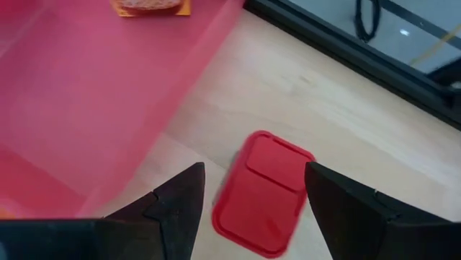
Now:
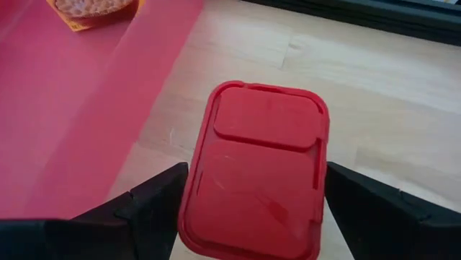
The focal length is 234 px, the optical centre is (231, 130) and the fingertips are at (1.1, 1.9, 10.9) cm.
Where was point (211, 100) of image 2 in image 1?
[247, 142]
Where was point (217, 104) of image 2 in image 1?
[251, 146]
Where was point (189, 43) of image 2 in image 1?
[217, 53]
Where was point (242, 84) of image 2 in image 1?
[269, 135]
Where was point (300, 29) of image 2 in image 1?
[312, 65]
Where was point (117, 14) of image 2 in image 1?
[160, 10]
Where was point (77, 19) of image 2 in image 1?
[126, 8]
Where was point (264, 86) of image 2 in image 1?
[282, 141]
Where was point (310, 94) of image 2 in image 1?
[309, 155]
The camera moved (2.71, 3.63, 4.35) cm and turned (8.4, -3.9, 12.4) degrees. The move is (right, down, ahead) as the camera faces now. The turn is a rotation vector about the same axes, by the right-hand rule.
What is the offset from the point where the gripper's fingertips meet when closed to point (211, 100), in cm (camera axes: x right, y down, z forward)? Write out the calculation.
In image 1: (247, 142)
Lens distortion: small
Corrected for the turn = (247, 142) rotated by (-8.4, 3.9, -12.4) degrees = (269, 171)
Shift in y = 171 - 100 = 71 px
Pixels from centre = 171 - 130 = 41 px
Depth = (focal length · move down - pixels from centre · move ahead) / shift = (234 · 3.63 - 41 · 4.35) / 71 = (849.42 - 178.35) / 71 = 671.07 / 71 = 9.5 cm
Right of the camera = (x - centre x) · depth / focal length = (211 - 231) · 9.5 / 234 = -0.8 cm
Down from the camera = (y - centre y) · depth / focal length = (100 - 130) · 9.5 / 234 = -1.2 cm
Offset = (right, down, depth) - fingertips = (-0.8, -1.2, 9.5) - (1.1, 1.9, 10.9) = (-1.9, -3.1, -1.4) cm
Is that point where the fingertips would close? no
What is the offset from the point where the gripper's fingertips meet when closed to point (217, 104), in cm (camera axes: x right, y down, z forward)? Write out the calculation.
In image 1: (251, 146)
Lens distortion: small
Corrected for the turn = (251, 146) rotated by (-8.4, 3.9, -12.4) degrees = (274, 174)
Shift in y = 174 - 104 = 70 px
Pixels from centre = 174 - 130 = 44 px
Depth = (focal length · move down - pixels from centre · move ahead) / shift = (234 · 3.63 - 44 · 4.35) / 70 = (849.42 - 191.4) / 70 = 658.02 / 70 = 9.4 cm
Right of the camera = (x - centre x) · depth / focal length = (217 - 231) · 9.4 / 234 = -0.6 cm
Down from the camera = (y - centre y) · depth / focal length = (104 - 130) · 9.4 / 234 = -1.0 cm
Offset = (right, down, depth) - fingertips = (-0.6, -1.0, 9.4) - (1.1, 1.9, 10.9) = (-1.7, -2.9, -1.5) cm
Is that point where the fingertips would close? no
